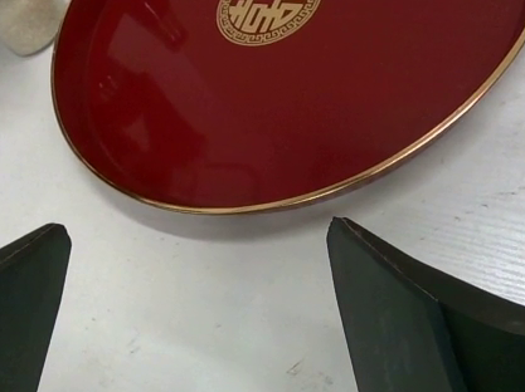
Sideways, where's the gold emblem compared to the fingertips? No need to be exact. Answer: Right: 4 cm
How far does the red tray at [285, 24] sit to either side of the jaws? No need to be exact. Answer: Right: 5 cm
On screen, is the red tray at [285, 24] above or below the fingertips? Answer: Above
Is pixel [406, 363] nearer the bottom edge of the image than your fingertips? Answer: Yes
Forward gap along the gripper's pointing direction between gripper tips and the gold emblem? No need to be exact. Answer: Approx. 20 cm
